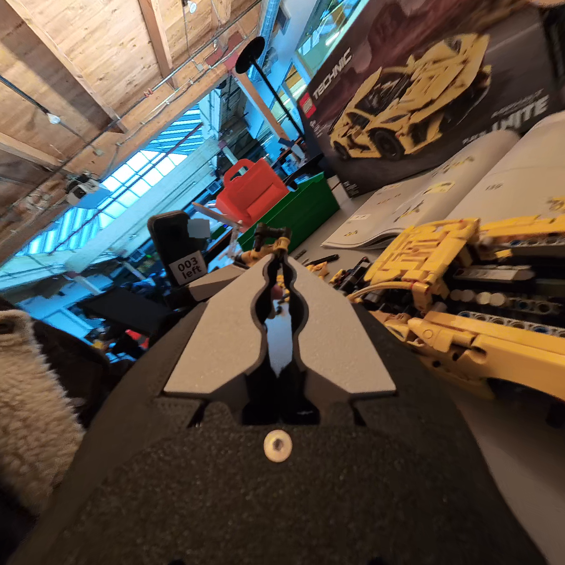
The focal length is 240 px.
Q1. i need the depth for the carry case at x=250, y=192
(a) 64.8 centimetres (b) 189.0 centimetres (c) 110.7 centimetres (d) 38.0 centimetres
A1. c

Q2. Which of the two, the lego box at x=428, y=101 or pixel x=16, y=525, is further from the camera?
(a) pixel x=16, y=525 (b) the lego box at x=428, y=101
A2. b

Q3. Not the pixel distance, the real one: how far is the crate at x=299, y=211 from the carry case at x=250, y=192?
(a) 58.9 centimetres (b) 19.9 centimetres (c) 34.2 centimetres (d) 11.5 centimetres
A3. a

